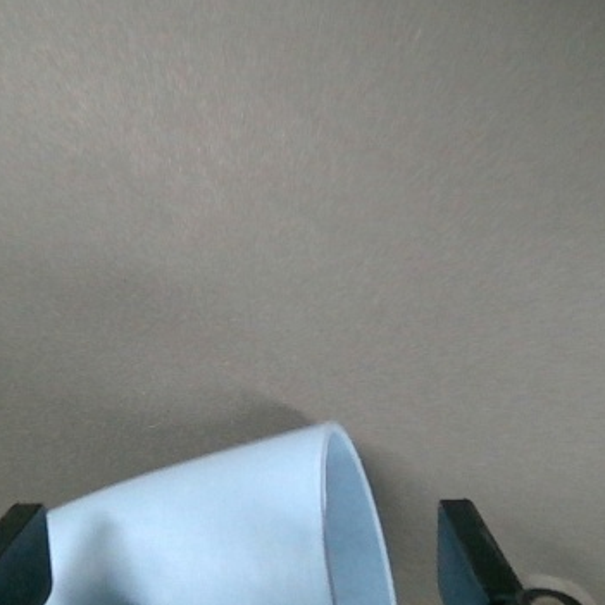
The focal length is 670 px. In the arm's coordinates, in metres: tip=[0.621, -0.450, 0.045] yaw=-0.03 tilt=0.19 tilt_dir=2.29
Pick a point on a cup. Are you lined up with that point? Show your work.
Cup: at (197, 586)
Going straight down, the gripper lands at: (246, 546)
Error right in the image ≈ -0.007 m
Error up in the image ≈ -0.002 m
Image right, in the arm's axes = (cos(yaw), sin(yaw)) = (cos(-0.03), sin(-0.03)) = (1.000, -0.030)
Image up, in the arm's axes = (-sin(yaw), cos(yaw)) = (0.030, 1.000)
Move = error right × image right + error up × image up = -0.007 × (1.000, -0.030) + (-0.002) × (0.030, 1.000) = (-0.007, -0.002) m
Goal = tip + move = (0.621, -0.450) + (-0.007, -0.002) = (0.614, -0.452) m
Length of the move = √((-0.007)² + (-0.002)²) = 0.007 m
Lined up (within 0.02 m)? 0.007 < 0.02, so yes
